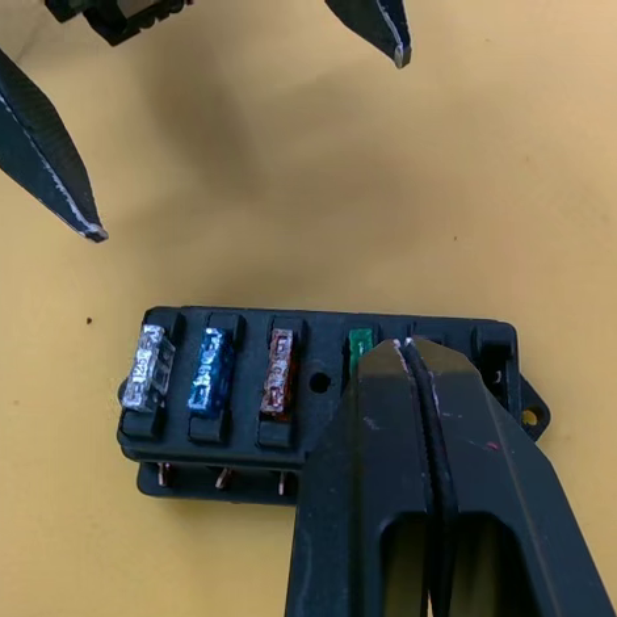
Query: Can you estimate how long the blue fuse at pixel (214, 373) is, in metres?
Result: Roughly 0.020 m.
